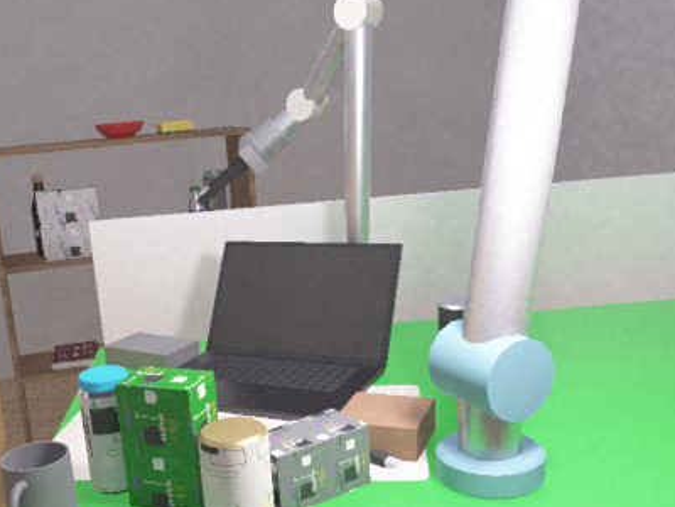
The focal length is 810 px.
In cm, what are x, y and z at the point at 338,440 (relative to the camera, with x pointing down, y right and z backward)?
(20.8, 0.0, -89.6)

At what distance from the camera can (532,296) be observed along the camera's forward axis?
0.897 m

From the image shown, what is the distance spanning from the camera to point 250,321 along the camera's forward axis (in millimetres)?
1411

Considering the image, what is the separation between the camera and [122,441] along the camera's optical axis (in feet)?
2.896

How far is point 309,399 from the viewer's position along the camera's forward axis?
3.843 ft

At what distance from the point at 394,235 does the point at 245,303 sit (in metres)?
0.387

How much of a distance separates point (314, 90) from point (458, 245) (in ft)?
1.438

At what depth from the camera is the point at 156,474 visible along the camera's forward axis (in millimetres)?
877

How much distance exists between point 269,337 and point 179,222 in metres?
0.359

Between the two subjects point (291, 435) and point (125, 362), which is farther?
point (125, 362)

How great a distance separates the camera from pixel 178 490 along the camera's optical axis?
0.873 m

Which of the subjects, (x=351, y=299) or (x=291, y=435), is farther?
(x=351, y=299)

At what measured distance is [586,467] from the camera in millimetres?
962

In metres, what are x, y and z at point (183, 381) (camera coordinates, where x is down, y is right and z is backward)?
(0.139, -0.169, -0.870)

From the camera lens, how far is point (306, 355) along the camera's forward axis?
135.3 centimetres

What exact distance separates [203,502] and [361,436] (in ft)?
0.633
